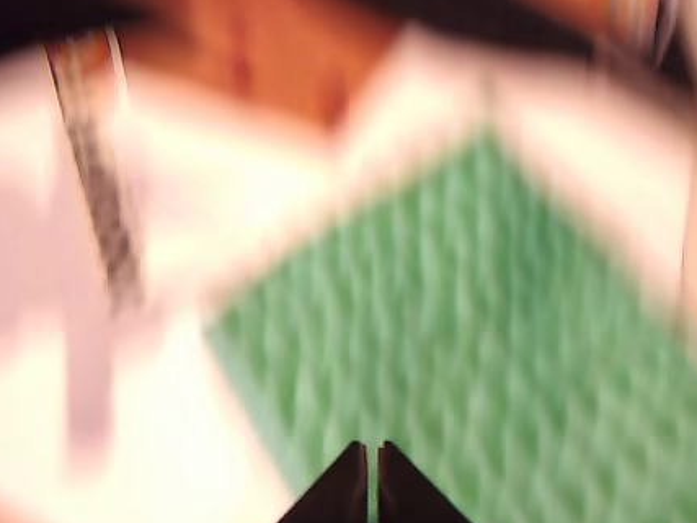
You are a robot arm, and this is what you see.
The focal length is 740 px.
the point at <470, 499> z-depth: 29.7 cm.
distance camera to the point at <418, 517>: 9.8 cm.
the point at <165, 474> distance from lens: 31.8 cm.
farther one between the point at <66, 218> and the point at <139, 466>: The point at <66, 218>.
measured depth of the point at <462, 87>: 43.1 cm.
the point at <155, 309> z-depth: 36.7 cm.
